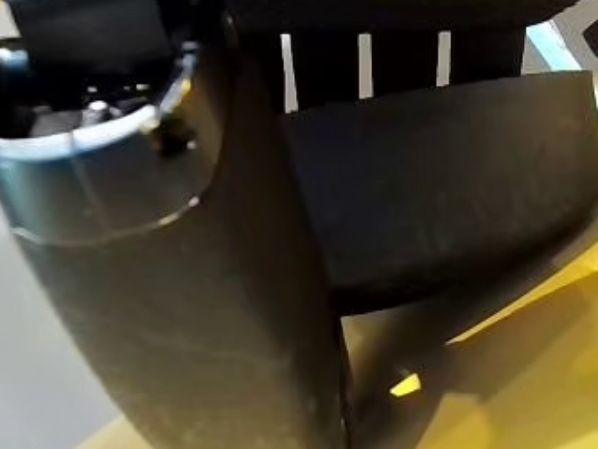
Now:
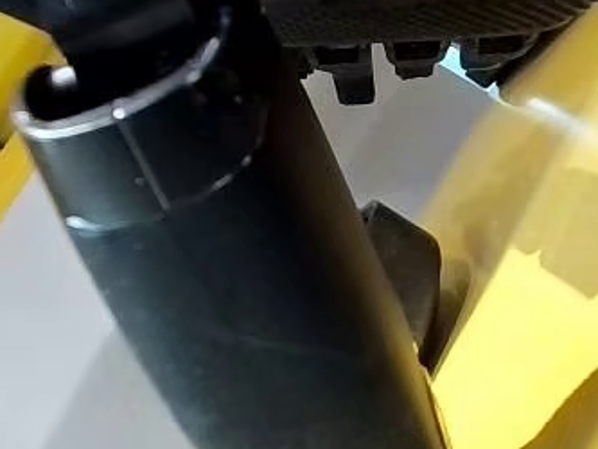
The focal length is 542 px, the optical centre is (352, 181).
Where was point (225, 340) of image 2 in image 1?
on the gripper
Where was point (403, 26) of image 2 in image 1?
on the gripper
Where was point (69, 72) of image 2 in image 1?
on the gripper
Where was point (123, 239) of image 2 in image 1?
on the gripper
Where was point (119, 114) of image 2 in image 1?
moved
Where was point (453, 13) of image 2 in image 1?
on the gripper
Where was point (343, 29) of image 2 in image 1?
on the gripper
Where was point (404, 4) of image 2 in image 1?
on the gripper
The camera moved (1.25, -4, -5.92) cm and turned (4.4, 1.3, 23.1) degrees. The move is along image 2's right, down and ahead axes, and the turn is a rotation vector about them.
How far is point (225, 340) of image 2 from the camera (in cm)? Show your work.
Same point in image 1: it moves with the camera, so can't triangulate
Depth by eye ≈ 6.7 cm
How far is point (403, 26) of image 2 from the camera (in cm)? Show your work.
Same point in image 1: it moves with the camera, so can't triangulate
Depth by eye ≈ 6.6 cm
